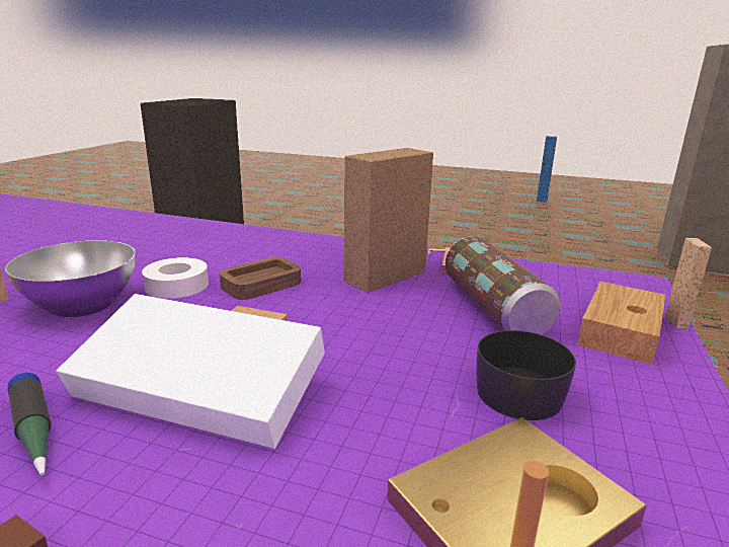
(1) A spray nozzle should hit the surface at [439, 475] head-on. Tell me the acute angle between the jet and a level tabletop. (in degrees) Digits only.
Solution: 90
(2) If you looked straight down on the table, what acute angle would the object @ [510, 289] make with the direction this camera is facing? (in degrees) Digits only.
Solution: 14
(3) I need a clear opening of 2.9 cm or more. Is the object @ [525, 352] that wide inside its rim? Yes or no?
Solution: yes
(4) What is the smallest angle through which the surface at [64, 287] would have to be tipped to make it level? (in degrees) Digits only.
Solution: 78
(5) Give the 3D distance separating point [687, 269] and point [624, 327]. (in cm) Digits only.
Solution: 9.8
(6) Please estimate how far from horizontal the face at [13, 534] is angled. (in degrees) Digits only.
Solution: 0
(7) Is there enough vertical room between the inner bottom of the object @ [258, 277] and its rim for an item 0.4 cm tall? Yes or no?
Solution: yes
